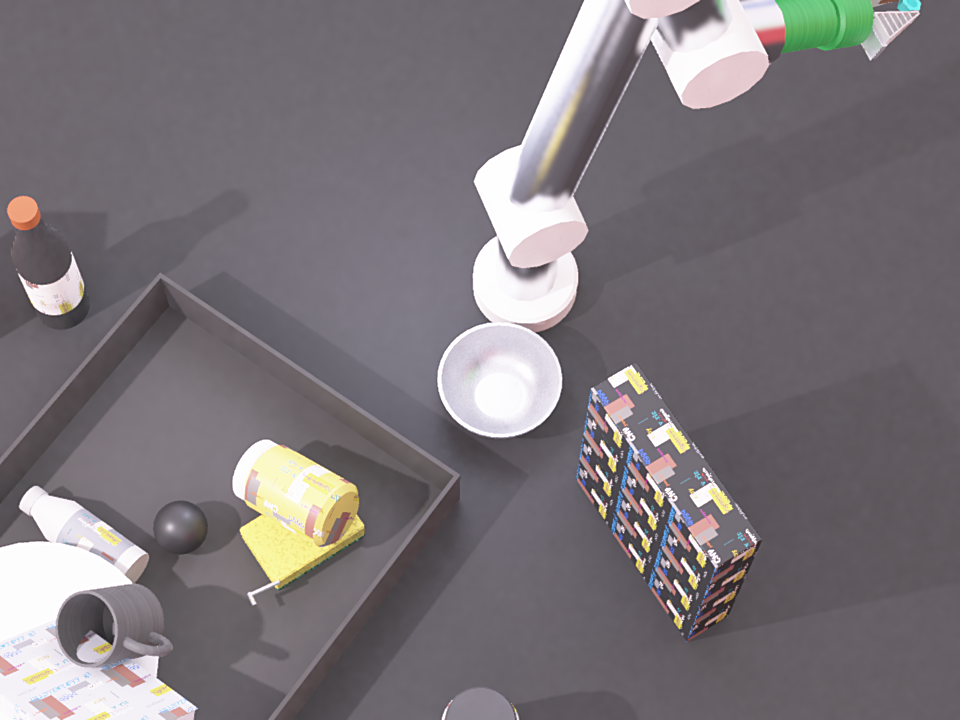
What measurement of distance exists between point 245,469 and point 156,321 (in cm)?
24.3

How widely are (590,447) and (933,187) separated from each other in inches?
22.37

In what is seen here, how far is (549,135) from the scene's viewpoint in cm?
193.7

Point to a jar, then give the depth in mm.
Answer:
[296,493], 2072 mm

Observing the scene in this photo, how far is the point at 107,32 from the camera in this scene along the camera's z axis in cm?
239.8

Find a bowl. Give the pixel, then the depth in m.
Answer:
(499, 380), 2.223 m

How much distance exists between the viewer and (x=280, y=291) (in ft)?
7.439

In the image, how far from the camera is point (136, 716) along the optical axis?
1917 mm

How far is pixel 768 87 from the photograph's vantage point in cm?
237.9

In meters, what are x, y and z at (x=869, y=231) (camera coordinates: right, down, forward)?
(0.444, -0.146, 2.306)

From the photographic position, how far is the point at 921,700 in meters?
2.092

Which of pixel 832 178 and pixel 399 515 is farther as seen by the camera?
pixel 832 178

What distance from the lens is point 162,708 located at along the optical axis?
76.17 inches

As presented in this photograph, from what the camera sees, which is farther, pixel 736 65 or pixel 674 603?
pixel 674 603

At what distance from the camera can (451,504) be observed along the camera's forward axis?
215.1 cm

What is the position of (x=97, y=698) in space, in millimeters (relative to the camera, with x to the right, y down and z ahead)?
(-365, 323, 1933)

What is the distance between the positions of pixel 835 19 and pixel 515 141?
519 mm

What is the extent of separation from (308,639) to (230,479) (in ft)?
0.649

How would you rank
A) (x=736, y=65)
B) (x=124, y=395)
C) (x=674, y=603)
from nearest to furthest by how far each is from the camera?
1. (x=736, y=65)
2. (x=674, y=603)
3. (x=124, y=395)
